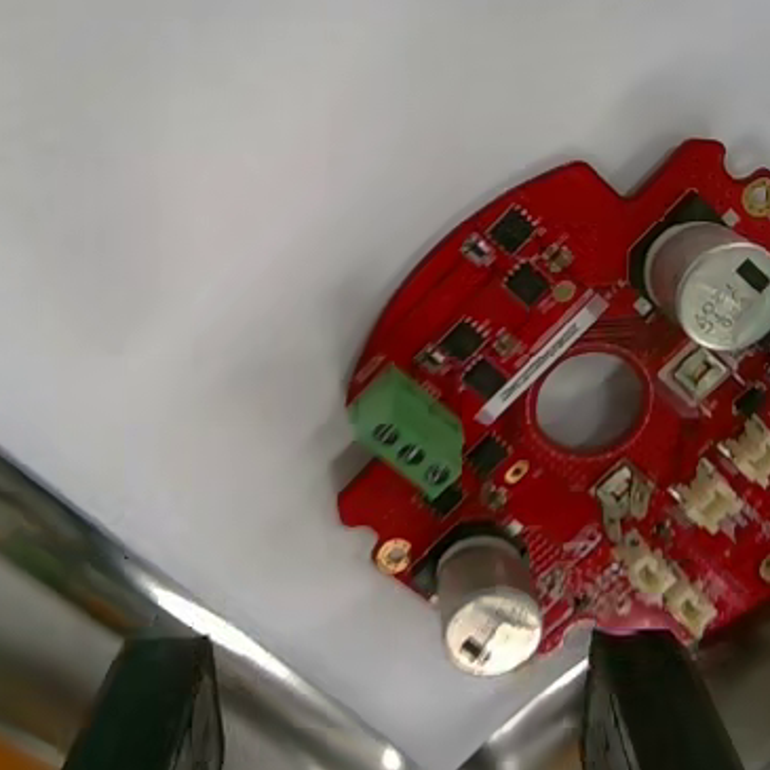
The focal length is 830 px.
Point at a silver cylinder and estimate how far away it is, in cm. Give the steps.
Pixel: (490, 610)
Edge pixels: (477, 536), (500, 673)
Span in pixels = √((500 - 477)² + (673 - 536)²) = 139 px
Real span ≈ 2.1 cm
Distance = focal length · real span / span in pixels = 830 · 2.1 / 139 = 12.5 cm
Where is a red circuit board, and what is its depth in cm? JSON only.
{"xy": [574, 549], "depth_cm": 14.4}
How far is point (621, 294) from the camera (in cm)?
13.1
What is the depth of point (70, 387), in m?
0.13
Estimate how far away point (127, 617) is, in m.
0.14
